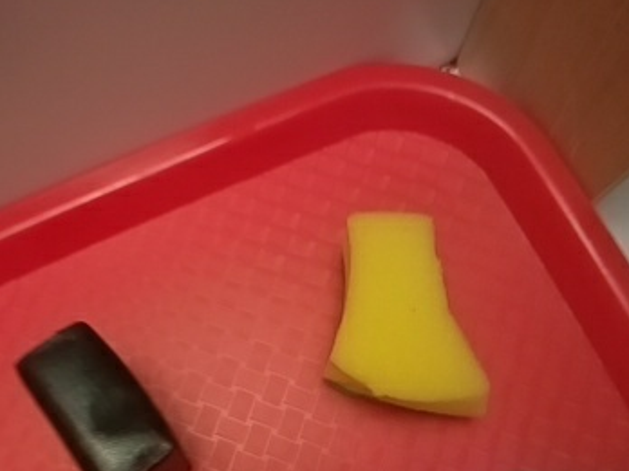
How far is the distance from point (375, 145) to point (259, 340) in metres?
0.085

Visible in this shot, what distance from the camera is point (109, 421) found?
0.133 metres

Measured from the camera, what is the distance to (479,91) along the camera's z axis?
221 mm

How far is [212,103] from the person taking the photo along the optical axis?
203 millimetres

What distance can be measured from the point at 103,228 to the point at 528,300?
5.76 inches

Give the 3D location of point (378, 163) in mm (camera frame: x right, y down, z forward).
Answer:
(23, -26, 226)

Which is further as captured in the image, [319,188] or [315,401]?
[319,188]

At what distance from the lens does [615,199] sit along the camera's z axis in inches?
9.28

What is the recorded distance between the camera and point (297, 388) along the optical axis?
0.189 m

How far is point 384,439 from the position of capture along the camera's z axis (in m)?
0.186

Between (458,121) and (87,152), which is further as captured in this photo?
(458,121)

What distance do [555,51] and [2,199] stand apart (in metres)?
0.182

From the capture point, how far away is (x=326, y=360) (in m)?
0.194

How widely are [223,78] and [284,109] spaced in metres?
0.026

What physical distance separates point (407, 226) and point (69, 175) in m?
0.111

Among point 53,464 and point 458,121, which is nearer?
point 53,464

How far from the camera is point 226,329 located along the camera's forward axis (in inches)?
7.65

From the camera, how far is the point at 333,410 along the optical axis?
18.7 centimetres

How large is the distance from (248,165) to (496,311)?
9.8 centimetres

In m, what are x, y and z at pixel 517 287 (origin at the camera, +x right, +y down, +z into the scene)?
(0.069, 0.018, 0.211)

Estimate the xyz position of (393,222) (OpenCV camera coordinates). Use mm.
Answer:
(23, -4, 183)
